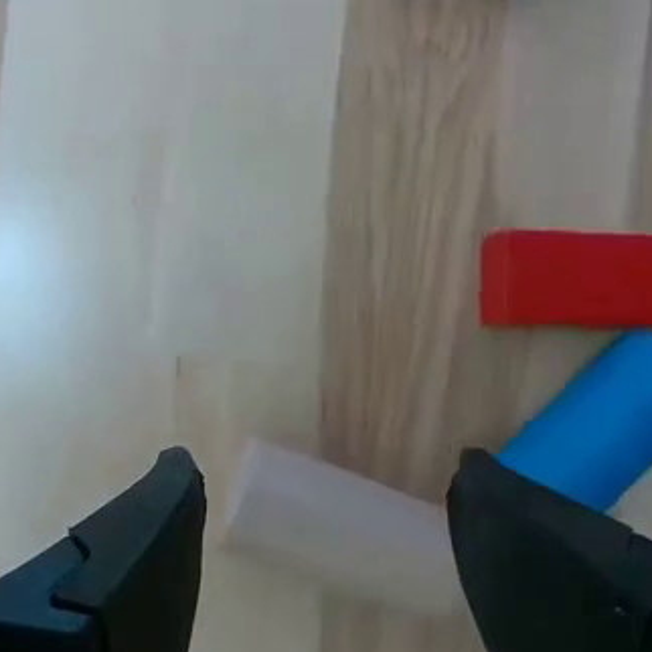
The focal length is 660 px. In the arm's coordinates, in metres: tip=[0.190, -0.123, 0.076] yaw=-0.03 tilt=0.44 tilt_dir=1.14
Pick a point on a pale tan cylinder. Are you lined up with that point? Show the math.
Pale tan cylinder: pixel (329, 531)
Going straight down, the gripper lands at: (258, 455)
Gap right in the image ≈ 0.019 m
Gap up in the image ≈ -0.020 m
Image right, in the arm's axes = (cos(yaw), sin(yaw)) = (cos(-0.03), sin(-0.03)) = (1.000, -0.030)
Image up, in the arm's axes = (-sin(yaw), cos(yaw)) = (0.030, 1.000)
Move = gap right × image right + gap up × image up = 0.019 × (1.000, -0.030) + (-0.020) × (0.030, 1.000) = (0.018, -0.021) m
Target = tip + move = (0.190, -0.123) + (0.018, -0.021) = (0.208, -0.144) m
Length of the move = √(0.018² + (-0.021)²) = 0.028 m
Lined up (within 0.02 m)? 0.028 ≥ 0.02, so no
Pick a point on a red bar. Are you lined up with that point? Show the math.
Red bar: pixel (616, 280)
Going straight down, the gripper lands at: (258, 455)
Gap right in the image ≈ 0.096 m
Gap up in the image ≈ 0.046 m
Image right, in the arm's axes = (cos(yaw), sin(yaw)) = (cos(-0.03), sin(-0.03)) = (1.000, -0.030)
Image up, in the arm's axes = (-sin(yaw), cos(yaw)) = (0.030, 1.000)
Move = gap right × image right + gap up × image up = 0.096 × (1.000, -0.030) + 0.046 × (0.030, 1.000) = (0.097, 0.043) m
Target = tip + move = (0.190, -0.123) + (0.097, 0.043) = (0.287, -0.080) m
Length of the move = √(0.097² + 0.043²) = 0.106 m
Lined up (within 0.02 m)? 0.106 ≥ 0.02, so no
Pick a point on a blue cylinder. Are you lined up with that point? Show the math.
Blue cylinder: pixel (614, 422)
Going straight down, the gripper lands at: (258, 455)
Gap right in the image ≈ 0.089 m
Gap up in the image ≈ 0.008 m
Image right, in the arm's axes = (cos(yaw), sin(yaw)) = (cos(-0.03), sin(-0.03)) = (1.000, -0.030)
Image up, in the arm's axes = (-sin(yaw), cos(yaw)) = (0.030, 1.000)
Move = gap right × image right + gap up × image up = 0.089 × (1.000, -0.030) + 0.008 × (0.030, 1.000) = (0.089, 0.005) m
Target = tip + move = (0.190, -0.123) + (0.089, 0.005) = (0.279, -0.118) m
Length of the move = √(0.089² + 0.005²) = 0.089 m
Lined up (within 0.02 m)? 0.089 ≥ 0.02, so no
